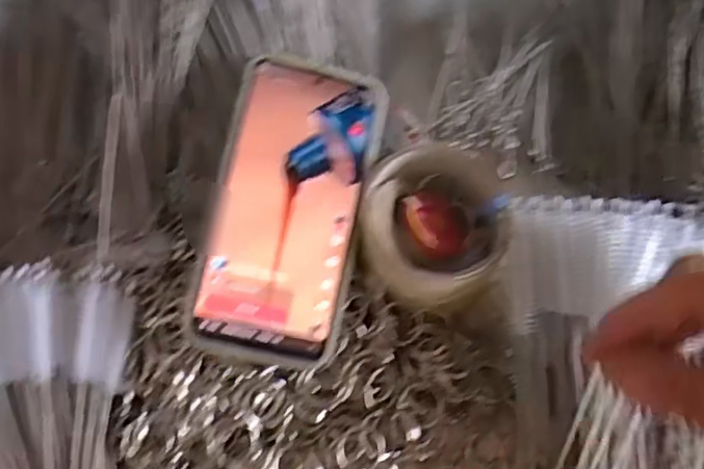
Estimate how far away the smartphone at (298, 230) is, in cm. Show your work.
Edge pixels: (320, 63), (253, 362)
Physical span parallel to the image plane ≈ 16.7 cm
Apparent span = √((320 - 253)² + (362 - 63)²) = 306 px
Focal length ≈ 660 px
Distance from the camera = focal length × physical span / apparent span = 660 × 16.7 / 306 = 36.0 cm
